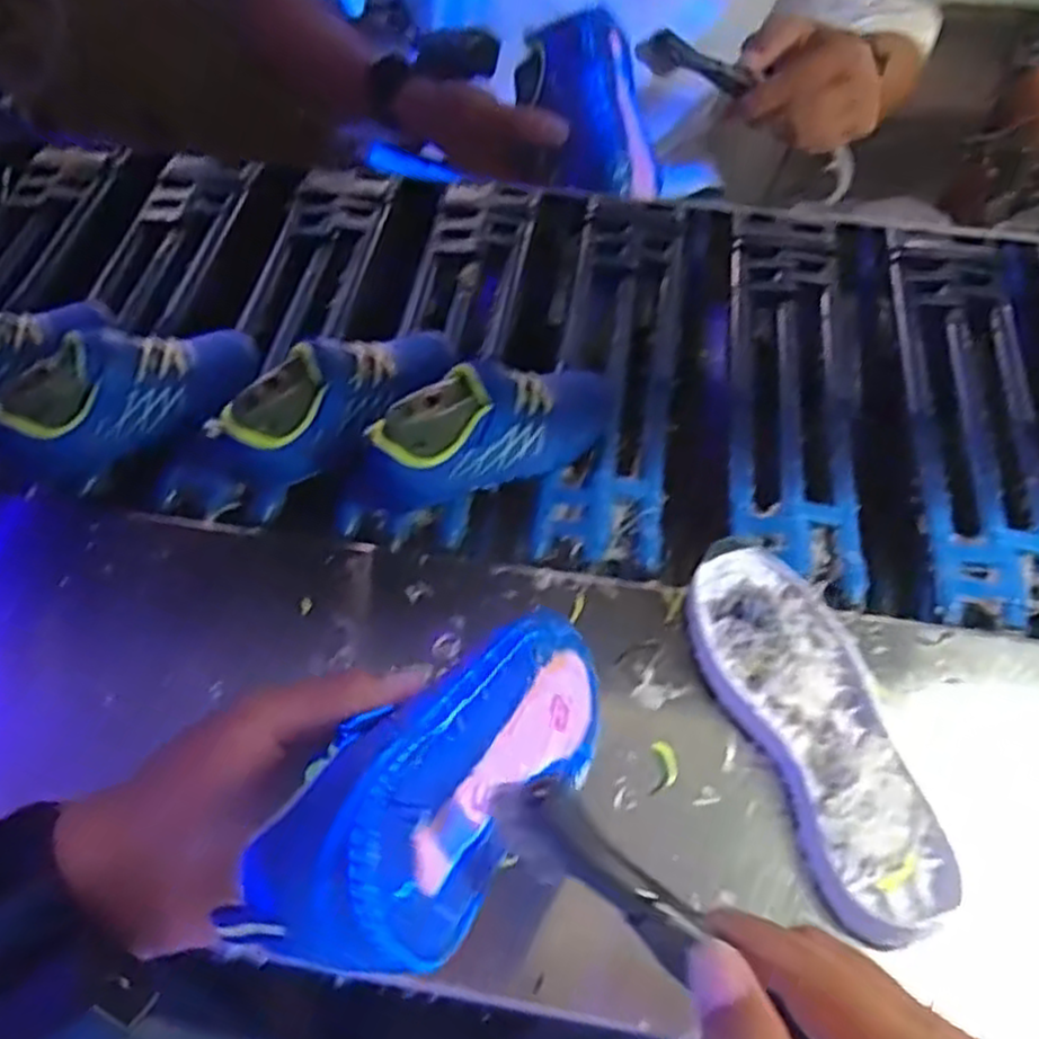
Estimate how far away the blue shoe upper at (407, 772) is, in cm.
29.0
